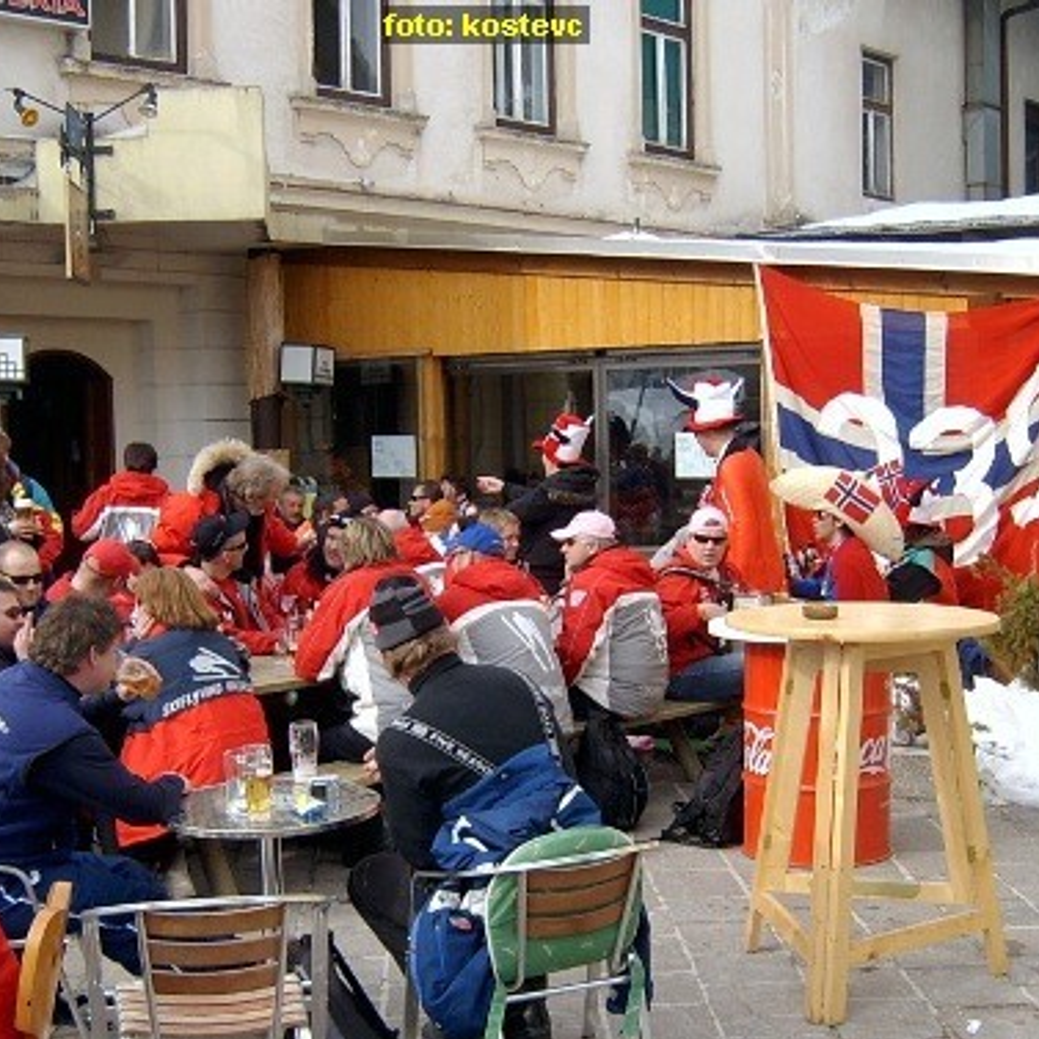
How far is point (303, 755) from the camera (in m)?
6.318
